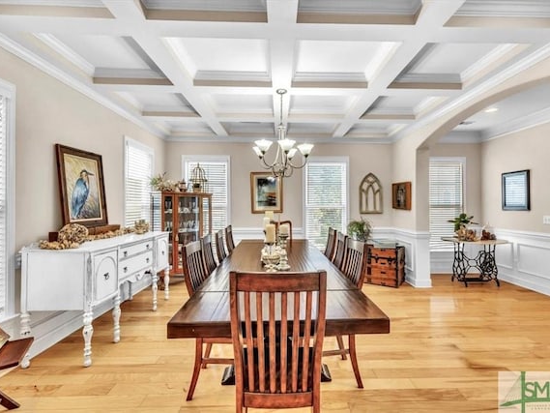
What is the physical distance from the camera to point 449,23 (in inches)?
93.1

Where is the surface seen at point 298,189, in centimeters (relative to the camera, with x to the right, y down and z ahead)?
(45, -33, 639)

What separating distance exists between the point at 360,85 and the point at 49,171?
3.19m

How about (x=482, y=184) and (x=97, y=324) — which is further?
(x=482, y=184)

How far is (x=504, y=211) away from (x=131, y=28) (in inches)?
235

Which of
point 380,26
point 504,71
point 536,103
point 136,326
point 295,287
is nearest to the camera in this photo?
point 295,287

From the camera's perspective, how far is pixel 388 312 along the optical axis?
4.00 m

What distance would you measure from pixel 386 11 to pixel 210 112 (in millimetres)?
2852

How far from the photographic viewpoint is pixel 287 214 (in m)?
6.41

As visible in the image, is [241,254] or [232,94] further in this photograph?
[232,94]

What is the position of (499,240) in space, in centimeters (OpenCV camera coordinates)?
(378, 57, 551)

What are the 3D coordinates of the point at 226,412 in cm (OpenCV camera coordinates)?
(-31, 131, 216)

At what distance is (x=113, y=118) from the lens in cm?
441

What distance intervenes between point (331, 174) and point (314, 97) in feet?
7.53

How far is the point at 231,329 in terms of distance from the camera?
4.88ft

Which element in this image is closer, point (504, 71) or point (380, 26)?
point (380, 26)

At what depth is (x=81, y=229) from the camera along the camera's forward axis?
3059 mm

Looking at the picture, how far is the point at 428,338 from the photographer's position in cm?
322

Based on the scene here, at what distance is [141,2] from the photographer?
228 cm

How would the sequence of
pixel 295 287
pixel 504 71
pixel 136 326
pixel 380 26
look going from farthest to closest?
pixel 136 326 → pixel 504 71 → pixel 380 26 → pixel 295 287

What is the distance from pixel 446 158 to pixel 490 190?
37.4 inches

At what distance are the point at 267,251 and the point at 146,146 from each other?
348 centimetres

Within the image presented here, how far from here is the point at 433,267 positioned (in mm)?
6264
